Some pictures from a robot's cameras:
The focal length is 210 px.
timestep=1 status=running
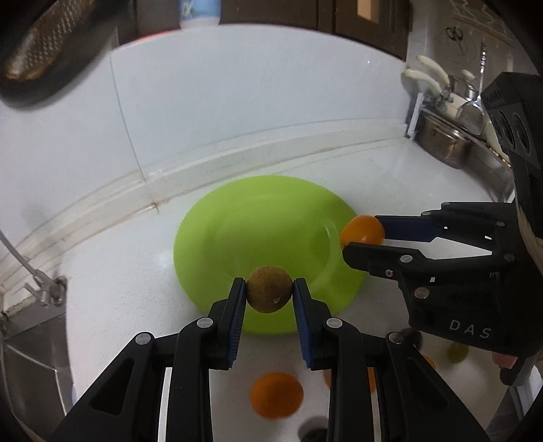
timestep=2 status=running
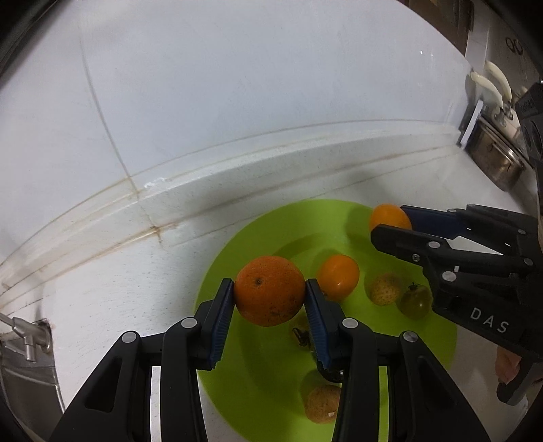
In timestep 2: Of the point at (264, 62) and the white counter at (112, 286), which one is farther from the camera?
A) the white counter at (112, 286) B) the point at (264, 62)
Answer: A
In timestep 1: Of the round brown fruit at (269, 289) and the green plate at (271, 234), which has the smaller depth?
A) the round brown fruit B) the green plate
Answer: A
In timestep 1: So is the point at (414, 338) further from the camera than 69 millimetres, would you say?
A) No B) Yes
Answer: B
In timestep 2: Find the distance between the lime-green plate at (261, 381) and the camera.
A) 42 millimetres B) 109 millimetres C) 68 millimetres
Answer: B
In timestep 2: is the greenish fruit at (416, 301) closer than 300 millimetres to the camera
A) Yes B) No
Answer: A
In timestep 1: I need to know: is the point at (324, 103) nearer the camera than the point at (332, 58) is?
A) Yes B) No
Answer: B
